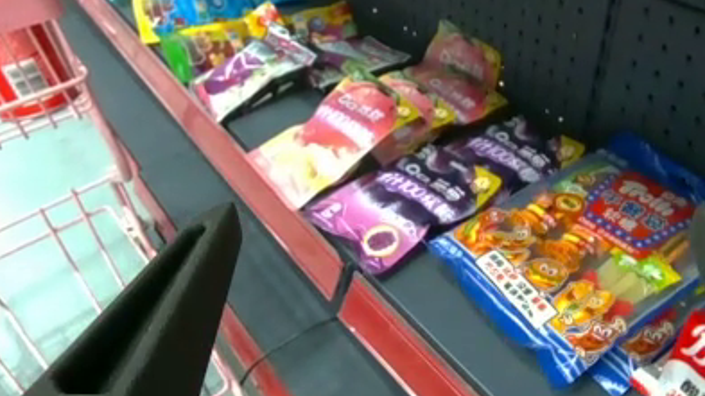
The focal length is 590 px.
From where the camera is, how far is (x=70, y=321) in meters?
1.168

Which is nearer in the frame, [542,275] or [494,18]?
[542,275]

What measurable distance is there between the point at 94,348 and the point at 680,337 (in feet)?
1.268

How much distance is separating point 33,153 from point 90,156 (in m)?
0.173

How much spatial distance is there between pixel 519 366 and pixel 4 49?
0.459 meters

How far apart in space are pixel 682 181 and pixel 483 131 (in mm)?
213

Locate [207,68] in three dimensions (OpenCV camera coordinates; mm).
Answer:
(-179, -162, 792)

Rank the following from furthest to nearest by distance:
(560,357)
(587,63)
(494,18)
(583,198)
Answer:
(494,18)
(587,63)
(583,198)
(560,357)

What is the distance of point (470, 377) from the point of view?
1.367 ft

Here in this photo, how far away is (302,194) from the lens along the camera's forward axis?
0.590 m

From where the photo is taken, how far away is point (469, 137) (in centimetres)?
62.7

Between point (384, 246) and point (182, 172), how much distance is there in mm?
744

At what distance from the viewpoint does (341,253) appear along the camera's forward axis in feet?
1.704

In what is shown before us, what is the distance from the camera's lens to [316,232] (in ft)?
1.791

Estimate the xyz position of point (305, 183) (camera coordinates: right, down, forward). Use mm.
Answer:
(-43, -13, 596)

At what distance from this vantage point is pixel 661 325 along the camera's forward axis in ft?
1.317

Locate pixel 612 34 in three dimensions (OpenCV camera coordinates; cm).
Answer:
(23.9, -14.9, 53.1)

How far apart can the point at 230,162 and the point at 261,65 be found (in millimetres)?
135

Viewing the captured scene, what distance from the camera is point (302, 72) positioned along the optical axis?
2.408 ft

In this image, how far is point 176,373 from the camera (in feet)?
0.319

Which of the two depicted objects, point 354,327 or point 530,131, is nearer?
point 354,327

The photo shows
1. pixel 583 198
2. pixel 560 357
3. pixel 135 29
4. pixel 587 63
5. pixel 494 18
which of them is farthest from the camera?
pixel 135 29
